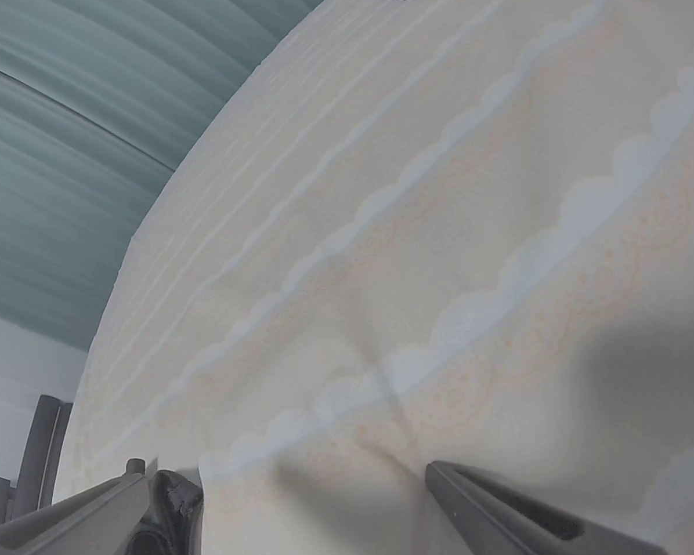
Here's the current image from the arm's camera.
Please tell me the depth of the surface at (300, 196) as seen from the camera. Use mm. About 203 millimetres.
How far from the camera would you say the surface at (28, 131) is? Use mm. Estimated at 864 millimetres.
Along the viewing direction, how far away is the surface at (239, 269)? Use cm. I'd say 21.1 centimetres.
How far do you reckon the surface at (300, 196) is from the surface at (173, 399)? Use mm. 176 millimetres or so.
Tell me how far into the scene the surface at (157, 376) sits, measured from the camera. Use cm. I'd say 22.6 centimetres.
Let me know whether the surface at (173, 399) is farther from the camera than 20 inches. No
